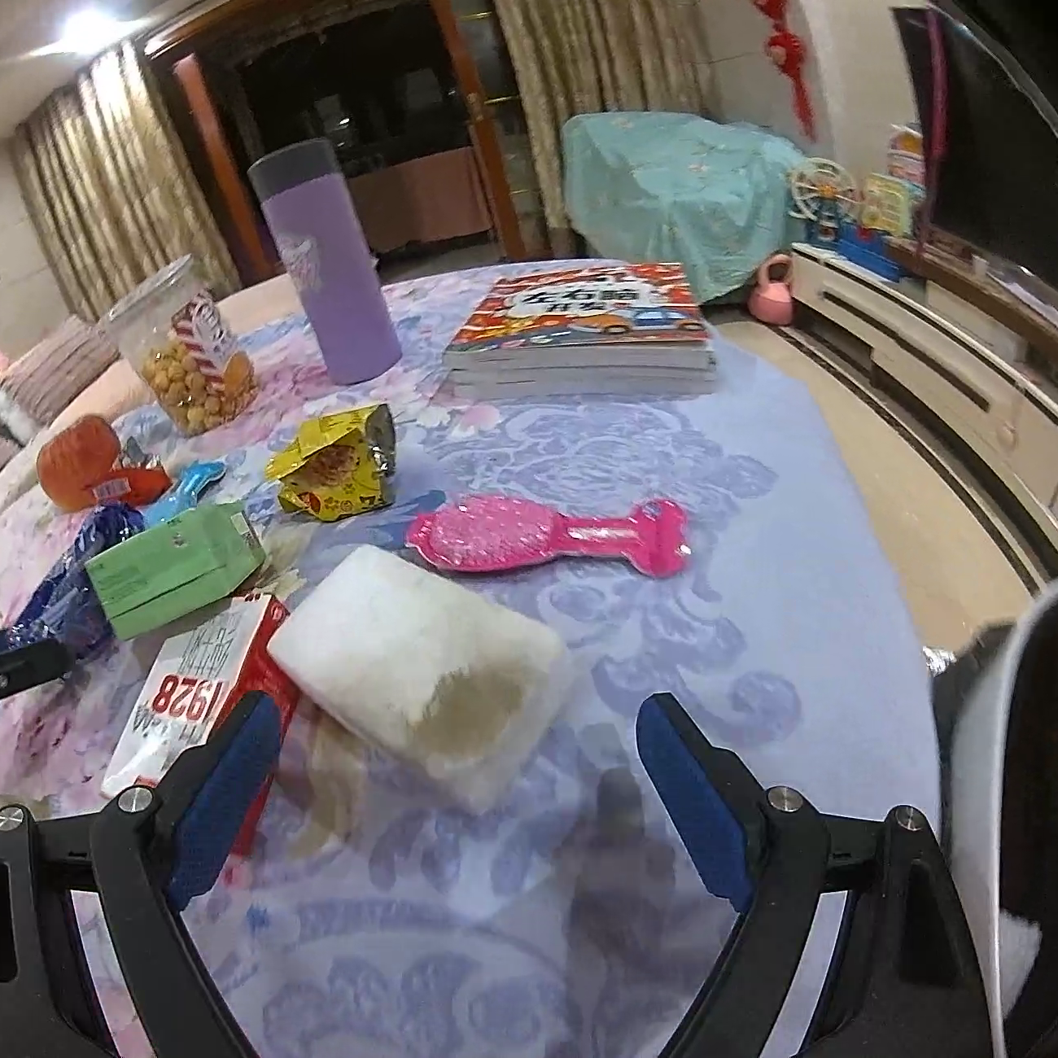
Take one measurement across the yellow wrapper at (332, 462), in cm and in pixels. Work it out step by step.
Physical span ≈ 4.9 cm
Edge pixels: (322, 417), (346, 516)
Apparent span = √((346 − 322)² + (516 − 417)²) = 102 px
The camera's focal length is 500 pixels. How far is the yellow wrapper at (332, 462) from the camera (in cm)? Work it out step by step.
Depth = focal length × physical span / apparent span = 500 × 4.9 / 102 = 24.0 cm
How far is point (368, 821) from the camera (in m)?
0.129
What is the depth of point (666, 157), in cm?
126.0
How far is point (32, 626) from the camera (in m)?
0.182
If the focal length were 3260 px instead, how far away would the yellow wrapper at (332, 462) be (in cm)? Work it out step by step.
Depth = focal length × physical span / apparent span = 3260 × 4.9 / 102 = 156.6 cm
